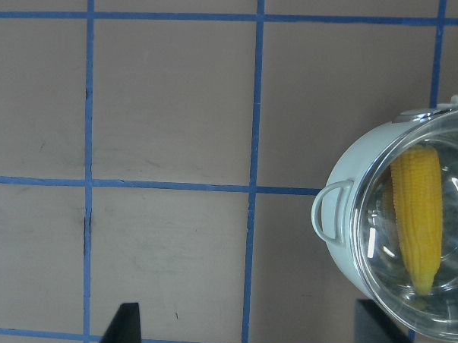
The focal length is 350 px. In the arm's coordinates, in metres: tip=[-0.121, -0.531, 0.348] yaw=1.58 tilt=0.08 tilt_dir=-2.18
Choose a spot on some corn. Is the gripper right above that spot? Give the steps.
Corn: at (415, 171)
Spot straight below the gripper: (241, 208)
Error right in the image ≈ 0.196 m
Error up in the image ≈ 0.053 m
Image right, in the arm's axes = (cos(yaw), sin(yaw)) = (cos(1.58), sin(1.58)) = (-0.009, 1.000)
Image up, in the arm's axes = (-sin(yaw), cos(yaw)) = (-1.000, -0.009)
Move = error right × image right + error up × image up = 0.196 × (-0.009, 1.000) + 0.053 × (-1.000, -0.009) = (-0.055, 0.196) m
New position = tip + move = (-0.121, -0.531) + (-0.055, 0.196) = (-0.176, -0.335) m
Length of the move = √((-0.055)² + 0.196²) = 0.204 m
Lined up (within 0.02 m)? 0.204 ≥ 0.02, so no
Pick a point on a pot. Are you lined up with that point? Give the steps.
Pot: at (357, 229)
Spot straight below the gripper: (241, 208)
Error right in the image ≈ 0.119 m
Error up in the image ≈ -0.005 m
Image right, in the arm's axes = (cos(yaw), sin(yaw)) = (cos(1.58), sin(1.58)) = (-0.009, 1.000)
Image up, in the arm's axes = (-sin(yaw), cos(yaw)) = (-1.000, -0.009)
Move = error right × image right + error up × image up = 0.119 × (-0.009, 1.000) + (-0.005) × (-1.000, -0.009) = (0.004, 0.119) m
New position = tip + move = (-0.121, -0.531) + (0.004, 0.119) = (-0.117, -0.412) m
Length of the move = √(0.004² + 0.119²) = 0.119 m
Lined up (within 0.02 m)? 0.119 ≥ 0.02, so no
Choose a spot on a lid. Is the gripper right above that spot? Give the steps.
Lid: at (405, 221)
Spot straight below the gripper: (241, 208)
Error right in the image ≈ 0.193 m
Error up in the image ≈ -0.007 m
Image right, in the arm's axes = (cos(yaw), sin(yaw)) = (cos(1.58), sin(1.58)) = (-0.009, 1.000)
Image up, in the arm's axes = (-sin(yaw), cos(yaw)) = (-1.000, -0.009)
Move = error right × image right + error up × image up = 0.193 × (-0.009, 1.000) + (-0.007) × (-1.000, -0.009) = (0.005, 0.193) m
New position = tip + move = (-0.121, -0.531) + (0.005, 0.193) = (-0.116, -0.338) m
Length of the move = √(0.005² + 0.193²) = 0.193 m
Lined up (within 0.02 m)? 0.193 ≥ 0.02, so no
